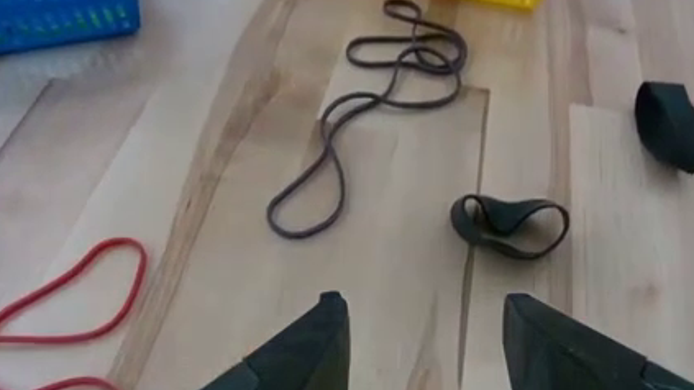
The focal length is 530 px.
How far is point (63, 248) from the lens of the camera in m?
0.232

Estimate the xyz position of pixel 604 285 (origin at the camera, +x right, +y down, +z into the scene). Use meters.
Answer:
(0.111, 0.039, 0.220)

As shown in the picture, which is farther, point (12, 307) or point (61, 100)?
point (61, 100)

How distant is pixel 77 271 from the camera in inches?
8.83

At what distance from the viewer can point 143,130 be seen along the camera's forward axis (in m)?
0.272

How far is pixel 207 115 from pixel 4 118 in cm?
10.0

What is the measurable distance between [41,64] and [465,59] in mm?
232

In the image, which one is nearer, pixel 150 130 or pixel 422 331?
pixel 422 331

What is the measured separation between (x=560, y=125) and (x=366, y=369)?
0.166 metres

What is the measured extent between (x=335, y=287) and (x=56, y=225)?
0.126m

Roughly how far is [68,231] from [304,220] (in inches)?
4.01

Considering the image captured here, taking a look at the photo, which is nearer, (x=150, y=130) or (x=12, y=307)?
(x=12, y=307)

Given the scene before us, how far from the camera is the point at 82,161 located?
26.0cm

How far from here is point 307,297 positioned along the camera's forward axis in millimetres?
218

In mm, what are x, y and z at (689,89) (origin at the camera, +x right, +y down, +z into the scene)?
(196, -61, 294)

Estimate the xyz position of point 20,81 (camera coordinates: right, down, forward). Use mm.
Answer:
(-171, -60, 293)

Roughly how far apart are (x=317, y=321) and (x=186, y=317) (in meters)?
0.139

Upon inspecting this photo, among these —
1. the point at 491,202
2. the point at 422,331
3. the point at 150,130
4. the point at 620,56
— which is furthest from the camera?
the point at 620,56

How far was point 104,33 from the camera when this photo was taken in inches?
12.14

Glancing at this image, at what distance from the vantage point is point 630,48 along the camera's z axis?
315 mm

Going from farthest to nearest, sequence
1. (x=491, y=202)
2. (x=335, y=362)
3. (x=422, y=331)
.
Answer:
1. (x=491, y=202)
2. (x=422, y=331)
3. (x=335, y=362)

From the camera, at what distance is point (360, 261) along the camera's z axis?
227 mm

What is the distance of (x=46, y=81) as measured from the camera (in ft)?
0.961
